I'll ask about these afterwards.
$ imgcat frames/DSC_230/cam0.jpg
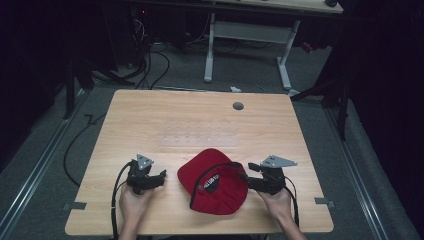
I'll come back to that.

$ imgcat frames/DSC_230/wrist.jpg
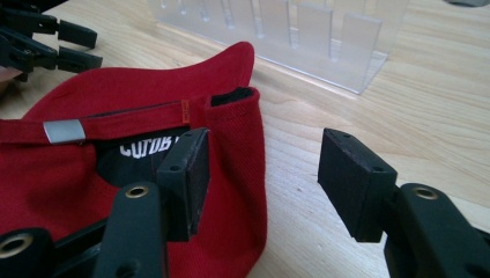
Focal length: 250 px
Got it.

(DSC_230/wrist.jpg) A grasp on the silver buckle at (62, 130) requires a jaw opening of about 1.5 centimetres.
